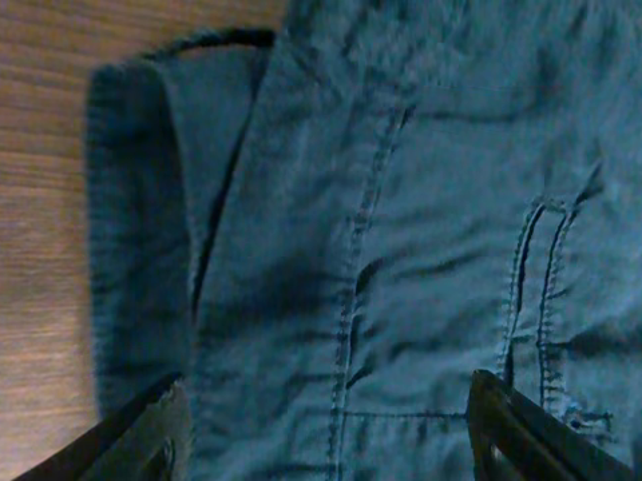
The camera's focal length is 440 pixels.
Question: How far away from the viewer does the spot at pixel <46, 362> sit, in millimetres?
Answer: approximately 123 millimetres

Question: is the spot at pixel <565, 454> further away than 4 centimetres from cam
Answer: yes

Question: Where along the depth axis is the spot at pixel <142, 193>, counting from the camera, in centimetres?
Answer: approximately 13.0 centimetres

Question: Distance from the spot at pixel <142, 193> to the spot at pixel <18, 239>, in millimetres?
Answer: approximately 35 millimetres

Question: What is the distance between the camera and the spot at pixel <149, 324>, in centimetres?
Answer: approximately 12.9 centimetres

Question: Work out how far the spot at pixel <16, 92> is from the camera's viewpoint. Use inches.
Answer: approximately 4.8 inches

